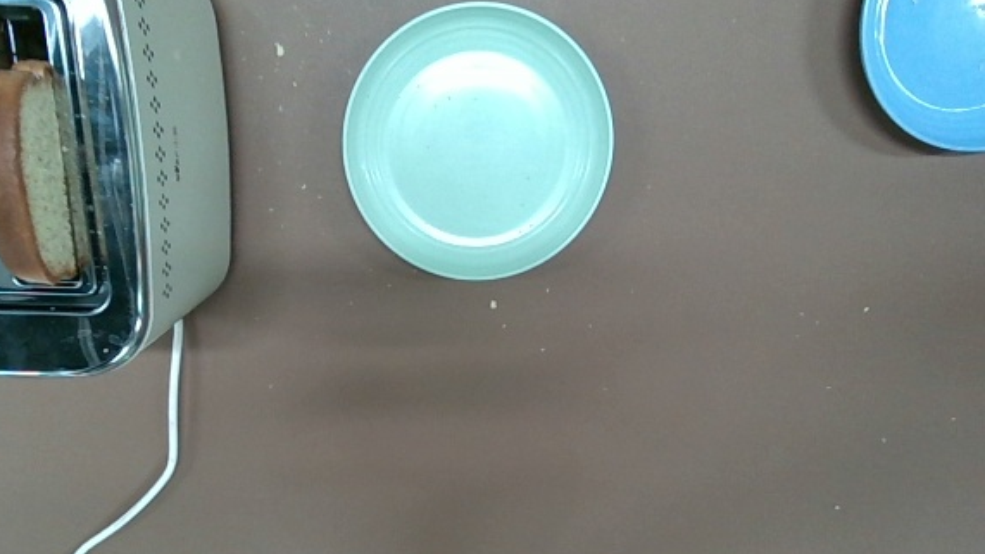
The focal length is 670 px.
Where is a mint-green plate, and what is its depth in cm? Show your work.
Position in the image: (476, 138)
Edges: (478, 4), (478, 278)
Size in pixels = 278 − 4 = 274 px
Real size ≈ 19.7 cm
Depth = focal length × real size / size in pixels = 670 × 19.7 / 274 = 48.2 cm
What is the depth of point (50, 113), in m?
0.323
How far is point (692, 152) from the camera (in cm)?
51.5
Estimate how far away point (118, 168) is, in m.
0.343
